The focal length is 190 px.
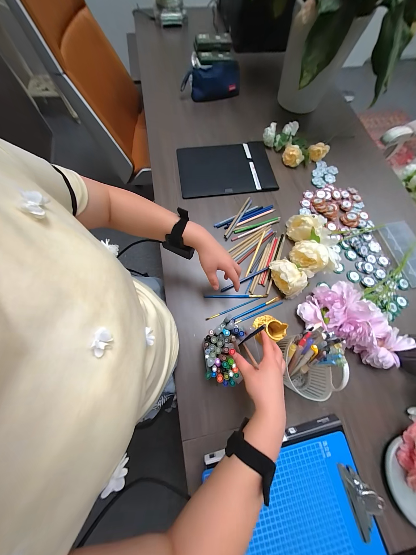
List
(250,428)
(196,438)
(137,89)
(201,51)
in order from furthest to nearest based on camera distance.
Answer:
(137,89) > (201,51) > (196,438) > (250,428)

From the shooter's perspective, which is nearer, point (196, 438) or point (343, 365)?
point (343, 365)

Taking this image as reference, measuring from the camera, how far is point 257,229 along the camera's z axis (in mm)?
601

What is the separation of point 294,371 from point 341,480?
0.733ft

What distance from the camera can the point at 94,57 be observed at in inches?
33.49

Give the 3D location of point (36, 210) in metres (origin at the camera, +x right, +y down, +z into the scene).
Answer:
(-0.151, -0.059, 0.168)

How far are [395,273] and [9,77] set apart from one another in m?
2.184

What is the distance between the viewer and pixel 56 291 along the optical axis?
0.535 ft

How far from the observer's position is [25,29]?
53.7 centimetres

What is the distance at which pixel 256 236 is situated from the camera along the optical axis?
595mm

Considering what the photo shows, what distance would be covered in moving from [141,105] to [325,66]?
0.915 m

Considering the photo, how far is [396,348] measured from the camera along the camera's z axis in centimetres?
45.0

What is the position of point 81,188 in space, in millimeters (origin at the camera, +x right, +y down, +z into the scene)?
(-178, -126, 270)

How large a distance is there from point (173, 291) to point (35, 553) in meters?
0.444

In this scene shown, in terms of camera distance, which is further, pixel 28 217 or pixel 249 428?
pixel 249 428

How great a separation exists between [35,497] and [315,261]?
0.573 m

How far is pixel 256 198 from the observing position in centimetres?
64.3

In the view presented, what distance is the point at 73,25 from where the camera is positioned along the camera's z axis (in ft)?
2.473

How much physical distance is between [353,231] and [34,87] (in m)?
2.475

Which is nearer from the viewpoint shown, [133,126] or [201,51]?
[201,51]

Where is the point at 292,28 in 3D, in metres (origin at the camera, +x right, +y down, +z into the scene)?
(0.282, -0.828, 0.633)

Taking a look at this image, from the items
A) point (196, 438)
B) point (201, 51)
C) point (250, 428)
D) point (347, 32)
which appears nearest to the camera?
point (250, 428)

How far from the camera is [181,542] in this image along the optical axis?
0.211m
